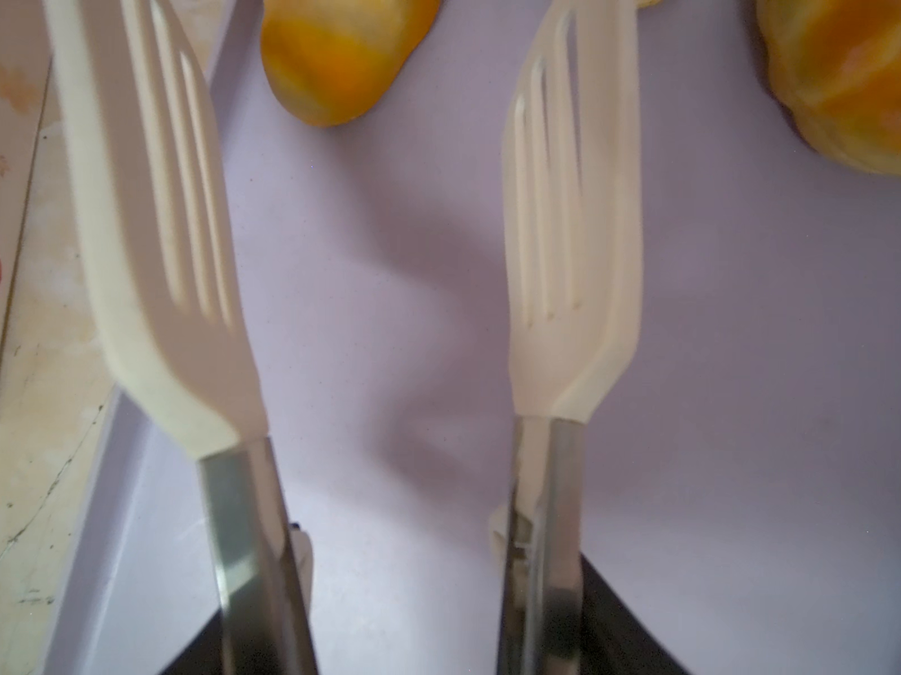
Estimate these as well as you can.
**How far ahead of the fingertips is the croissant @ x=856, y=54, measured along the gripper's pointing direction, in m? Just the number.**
0.062

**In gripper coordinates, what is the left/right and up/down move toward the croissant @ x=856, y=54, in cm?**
right by 12.4, then up by 10.4

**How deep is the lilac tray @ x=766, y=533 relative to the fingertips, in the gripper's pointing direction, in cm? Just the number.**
2.0

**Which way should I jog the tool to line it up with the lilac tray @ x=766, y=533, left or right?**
right

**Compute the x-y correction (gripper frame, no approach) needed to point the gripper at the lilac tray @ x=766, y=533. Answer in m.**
right by 0.116, then down by 0.024

